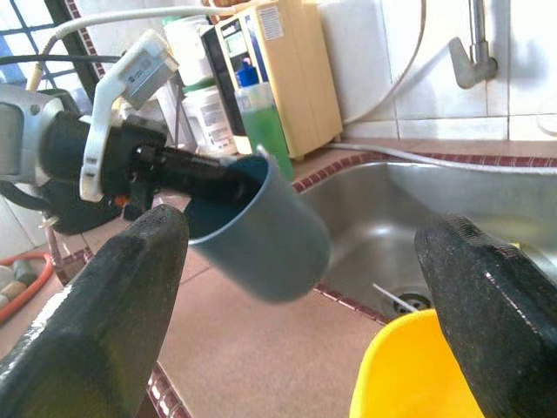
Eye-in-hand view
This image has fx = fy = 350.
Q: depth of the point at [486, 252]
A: Around 71mm.
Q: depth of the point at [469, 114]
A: Around 552mm.
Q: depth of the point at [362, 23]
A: Around 626mm.
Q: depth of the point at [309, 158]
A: Around 694mm.
